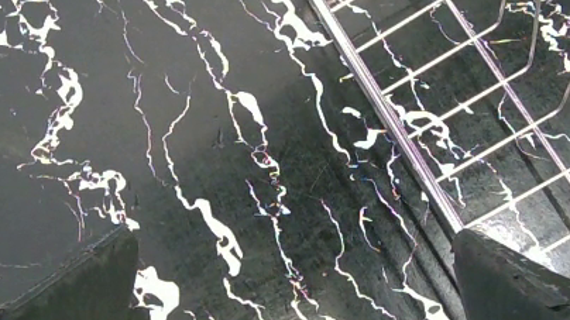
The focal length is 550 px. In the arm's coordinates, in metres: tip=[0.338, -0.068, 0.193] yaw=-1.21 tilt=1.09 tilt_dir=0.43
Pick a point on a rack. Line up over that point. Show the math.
Rack: pixel (566, 124)
Where the gripper would land: (339, 267)
Offset right in the image: about 0.134 m
Offset up in the image: about 0.084 m
Image right, in the arm's axes = (cos(yaw), sin(yaw)) = (cos(-1.21), sin(-1.21)) = (0.353, -0.936)
Image up, in the arm's axes = (-sin(yaw), cos(yaw)) = (0.936, 0.353)
Move = offset right * image right + offset up * image up = 0.134 * (0.353, -0.936) + 0.084 * (0.936, 0.353) = (0.126, -0.096) m
Goal = tip + move = (0.338, -0.068) + (0.126, -0.096) = (0.464, -0.164) m
Distance to move = sqrt(0.126^2 + (-0.096)^2) = 0.158 m
Already lined up (within 0.02 m)? 0.158 >= 0.02, so no
